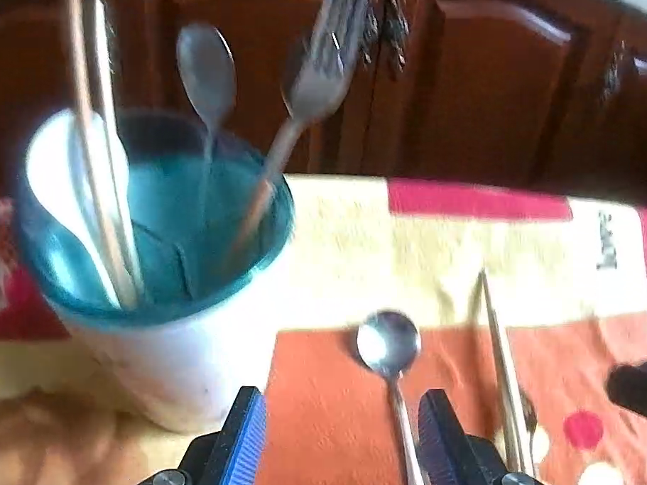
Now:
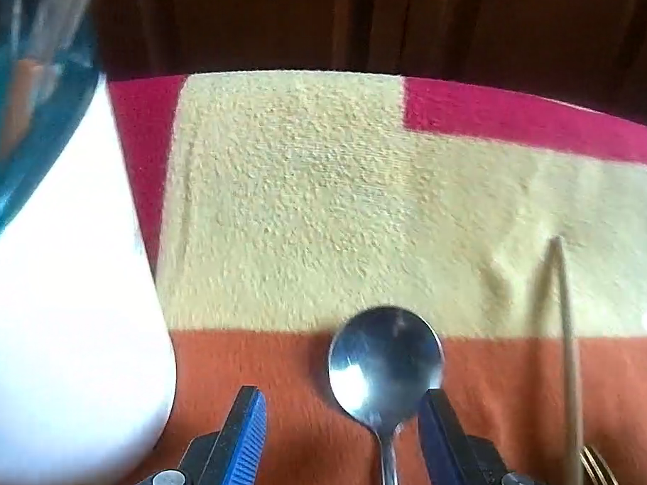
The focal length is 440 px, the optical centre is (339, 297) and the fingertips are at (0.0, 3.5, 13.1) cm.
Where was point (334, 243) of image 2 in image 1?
[352, 279]
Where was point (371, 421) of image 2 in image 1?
[384, 372]
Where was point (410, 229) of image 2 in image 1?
[394, 268]
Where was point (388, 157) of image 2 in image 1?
[379, 228]
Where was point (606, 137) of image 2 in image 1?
[509, 208]
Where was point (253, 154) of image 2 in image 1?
[304, 232]
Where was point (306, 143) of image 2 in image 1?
[333, 223]
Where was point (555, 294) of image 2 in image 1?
[484, 302]
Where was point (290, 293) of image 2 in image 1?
[329, 307]
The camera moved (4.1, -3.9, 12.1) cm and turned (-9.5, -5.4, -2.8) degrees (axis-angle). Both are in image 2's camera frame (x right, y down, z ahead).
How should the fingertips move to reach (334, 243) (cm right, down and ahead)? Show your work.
In image 1: (352, 279)
Lens distortion: small
With the camera's turn undone = (352, 279) rotated by (9.5, 5.4, 2.8) degrees = (397, 206)
Parallax in x = 397 - 334 = 63 px
Pixels from centre = 397 - 339 = 58 px
Depth = (focal length * move right - pixels from centre * move ahead) / parallax = (440 * 4.1 - 58 * 12.1) / 63 = (1804 - 701.8) / 63 = 1102.2 / 63 = 17.5 cm
Right of the camera = (x - centre x) * depth / focal length = (334 - 339) * 17.5 / 440 = -0.2 cm
Down from the camera = (y - centre y) * depth / focal length = (243 - 297) * 17.5 / 440 = -2.1 cm
From the fingertips = (right, down, depth) - fingertips = (-0.2, -2.1, 17.5) - (0.0, 3.5, 13.1) = (-0.2, -5.6, 4.4) cm
Between the fingers? no
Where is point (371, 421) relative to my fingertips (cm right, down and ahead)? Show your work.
In image 1: (384, 372)
Lens distortion: small
With the camera's turn undone = (384, 372) rotated by (9.5, 5.4, 2.8) degrees = (424, 302)
Parallax in y = 302 - 421 = -119 px
Pixels from centre = 302 - 297 = 5 px
Depth = (focal length * move down - pixels from centre * move ahead) / parallax = (440 * (-3.9) - 5 * 12.1) / (-119) = (-1716 - 60.5) / (-119) = -1776.5 / (-119) = 14.9 cm
Right of the camera ~ 1.1 cm
Down from the camera ~ 4.4 cm
From the fingertips = (right, down, depth) - fingertips = (1.1, 4.4, 14.9) - (0.0, 3.5, 13.1) = (1.1, 0.9, 1.8) cm
Between the fingers? no
